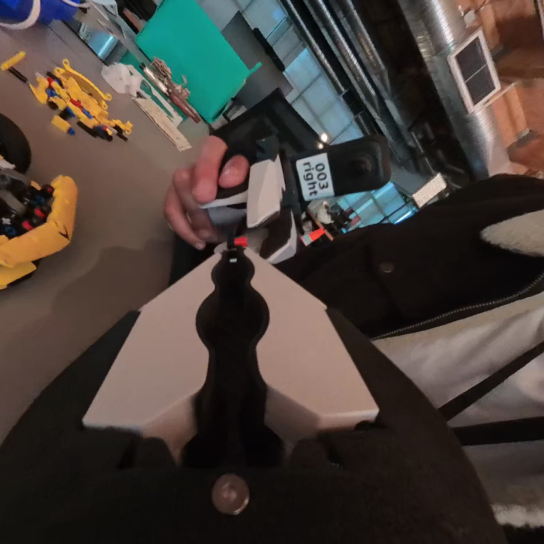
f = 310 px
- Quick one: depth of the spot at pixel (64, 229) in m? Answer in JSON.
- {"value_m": 0.165}
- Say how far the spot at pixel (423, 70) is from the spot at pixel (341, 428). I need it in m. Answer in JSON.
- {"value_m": 5.670}
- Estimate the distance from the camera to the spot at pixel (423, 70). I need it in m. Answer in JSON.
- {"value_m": 4.572}
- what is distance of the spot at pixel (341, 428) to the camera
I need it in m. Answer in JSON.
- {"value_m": 0.065}
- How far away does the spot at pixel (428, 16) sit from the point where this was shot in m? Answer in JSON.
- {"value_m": 3.195}
